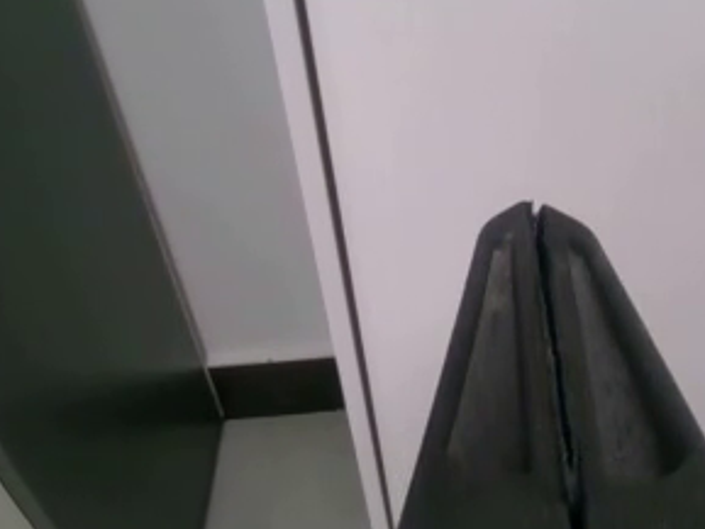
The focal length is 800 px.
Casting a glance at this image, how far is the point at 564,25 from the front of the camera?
0.26m

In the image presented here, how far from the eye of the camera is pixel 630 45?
257mm

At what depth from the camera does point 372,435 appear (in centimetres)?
40.0

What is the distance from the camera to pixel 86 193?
0.53 m

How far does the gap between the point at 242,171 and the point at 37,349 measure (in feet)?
0.70

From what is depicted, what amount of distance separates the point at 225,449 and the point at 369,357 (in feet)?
1.41

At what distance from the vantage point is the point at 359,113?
0.927ft

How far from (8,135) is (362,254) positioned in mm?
227

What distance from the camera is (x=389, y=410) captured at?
38.7 cm

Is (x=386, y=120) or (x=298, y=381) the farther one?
(x=298, y=381)

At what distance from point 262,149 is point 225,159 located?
3.0cm

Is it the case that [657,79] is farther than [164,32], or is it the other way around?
[164,32]

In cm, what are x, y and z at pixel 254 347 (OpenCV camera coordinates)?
(-8.3, 7.5, 73.1)

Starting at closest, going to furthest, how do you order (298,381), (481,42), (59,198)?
(481,42), (59,198), (298,381)

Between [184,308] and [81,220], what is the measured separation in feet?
0.62

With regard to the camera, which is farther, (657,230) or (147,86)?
(147,86)

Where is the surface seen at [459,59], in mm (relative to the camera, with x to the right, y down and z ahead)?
(37, -69, 265)

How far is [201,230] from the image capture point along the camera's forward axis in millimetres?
652

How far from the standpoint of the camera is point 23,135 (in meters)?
0.46

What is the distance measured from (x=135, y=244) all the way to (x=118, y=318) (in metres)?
0.06

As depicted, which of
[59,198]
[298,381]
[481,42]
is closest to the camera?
[481,42]

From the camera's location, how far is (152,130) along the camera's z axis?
598 mm

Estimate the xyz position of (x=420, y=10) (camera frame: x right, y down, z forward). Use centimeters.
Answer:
(2.3, -8.2, 25.5)
